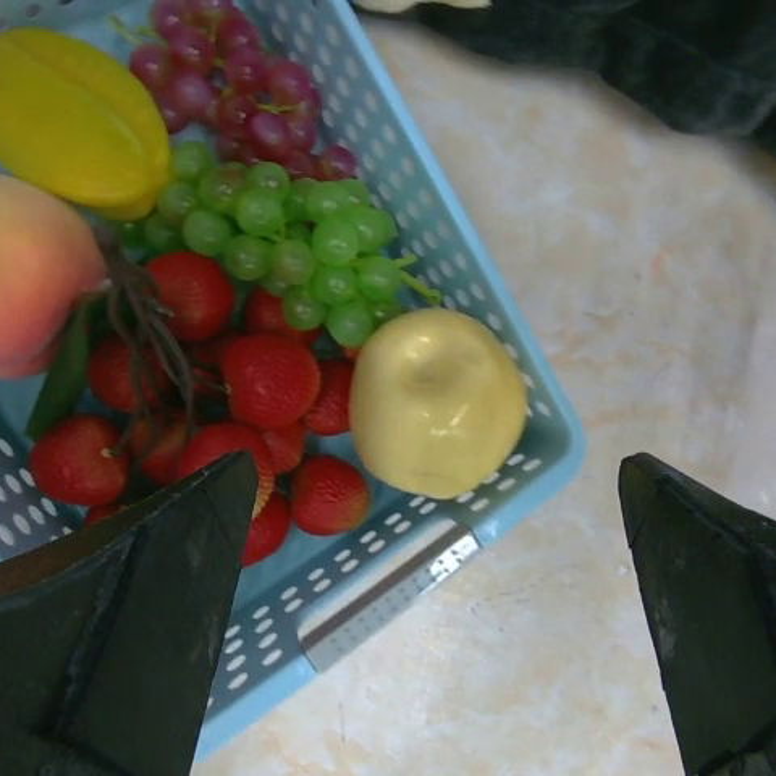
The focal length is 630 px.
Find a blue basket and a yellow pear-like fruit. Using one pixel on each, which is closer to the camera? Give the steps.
Blue basket: at (306, 607), depth ≈ 26.8 cm
Yellow pear-like fruit: at (438, 395), depth ≈ 23.2 cm
Depths: 23.2 < 26.8
Answer: yellow pear-like fruit
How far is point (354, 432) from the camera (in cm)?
25.3
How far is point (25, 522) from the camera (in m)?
0.23
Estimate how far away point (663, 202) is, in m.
0.38
